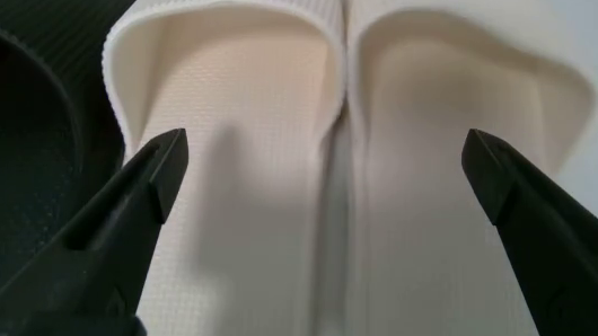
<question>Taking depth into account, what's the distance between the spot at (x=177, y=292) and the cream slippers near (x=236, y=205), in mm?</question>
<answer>42mm</answer>
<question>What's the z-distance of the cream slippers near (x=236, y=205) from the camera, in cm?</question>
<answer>16.2cm</answer>
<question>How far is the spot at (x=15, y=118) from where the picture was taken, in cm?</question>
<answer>20.0cm</answer>
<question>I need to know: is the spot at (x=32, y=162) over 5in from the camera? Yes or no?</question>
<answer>Yes</answer>
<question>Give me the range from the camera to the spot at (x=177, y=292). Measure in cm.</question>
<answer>15.1cm</answer>
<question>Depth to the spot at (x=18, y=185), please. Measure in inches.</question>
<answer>7.4in</answer>
